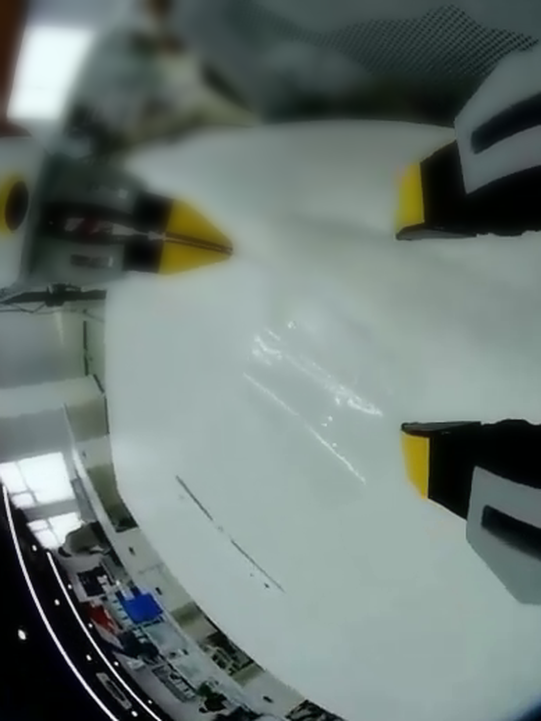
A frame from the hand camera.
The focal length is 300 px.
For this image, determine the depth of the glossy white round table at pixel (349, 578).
roughly 26.6 centimetres
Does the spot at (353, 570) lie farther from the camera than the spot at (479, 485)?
yes
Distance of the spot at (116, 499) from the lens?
roughly 264.6 centimetres
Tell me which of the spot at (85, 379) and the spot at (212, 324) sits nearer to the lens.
the spot at (212, 324)
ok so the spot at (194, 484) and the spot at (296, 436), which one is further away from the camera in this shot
the spot at (194, 484)
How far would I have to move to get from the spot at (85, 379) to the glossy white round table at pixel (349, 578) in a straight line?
roughly 455.8 centimetres
